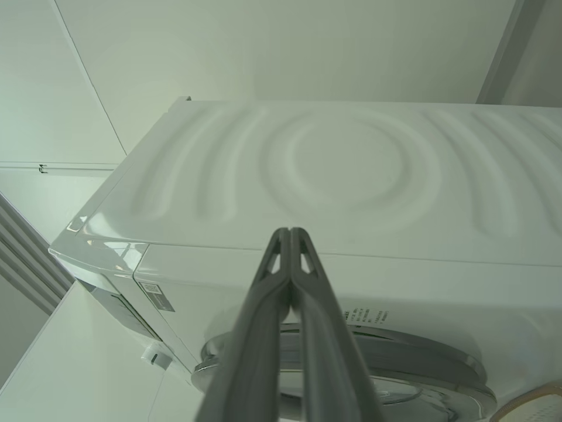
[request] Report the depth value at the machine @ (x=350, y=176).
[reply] 41.8 cm
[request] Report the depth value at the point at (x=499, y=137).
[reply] 48.7 cm
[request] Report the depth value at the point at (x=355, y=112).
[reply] 54.3 cm
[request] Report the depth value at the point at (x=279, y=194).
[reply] 39.4 cm
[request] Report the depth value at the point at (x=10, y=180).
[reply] 116.2 cm
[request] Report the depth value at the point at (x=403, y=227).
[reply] 35.3 cm
